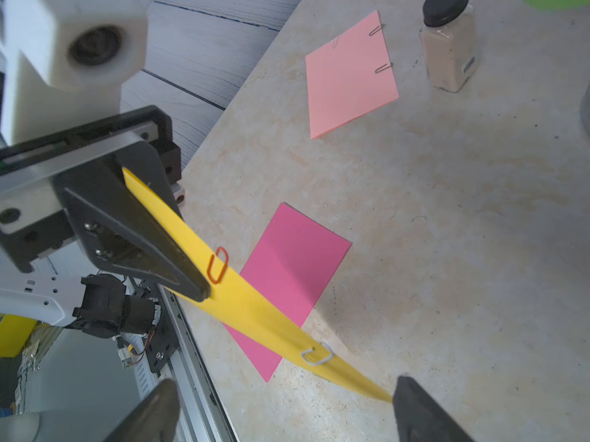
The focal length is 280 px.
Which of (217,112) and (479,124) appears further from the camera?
(217,112)

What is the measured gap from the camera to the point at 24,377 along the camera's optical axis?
0.743m

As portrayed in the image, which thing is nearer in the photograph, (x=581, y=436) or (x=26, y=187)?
(x=26, y=187)

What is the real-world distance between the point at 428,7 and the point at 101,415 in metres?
0.788

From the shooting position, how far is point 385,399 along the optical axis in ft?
0.503

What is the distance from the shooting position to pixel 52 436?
0.577m

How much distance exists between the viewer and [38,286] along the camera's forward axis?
374mm

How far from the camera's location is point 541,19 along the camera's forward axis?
13.41 inches

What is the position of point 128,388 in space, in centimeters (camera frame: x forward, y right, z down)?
(49.8, -30.9, 28.9)

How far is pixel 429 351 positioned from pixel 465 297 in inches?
2.43

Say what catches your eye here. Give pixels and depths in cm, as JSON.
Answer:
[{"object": "jar", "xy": [448, 36], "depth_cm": 30.3}, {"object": "pink sheet", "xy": [351, 75], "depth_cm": 47.8}]

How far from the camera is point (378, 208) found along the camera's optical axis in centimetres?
36.4

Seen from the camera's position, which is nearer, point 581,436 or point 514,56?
point 581,436

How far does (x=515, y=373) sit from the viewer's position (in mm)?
241

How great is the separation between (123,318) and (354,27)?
0.629 metres

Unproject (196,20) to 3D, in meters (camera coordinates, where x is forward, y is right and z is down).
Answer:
(0.586, -0.209, -0.395)

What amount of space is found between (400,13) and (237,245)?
0.452 metres

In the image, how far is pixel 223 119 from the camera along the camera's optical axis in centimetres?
65.5
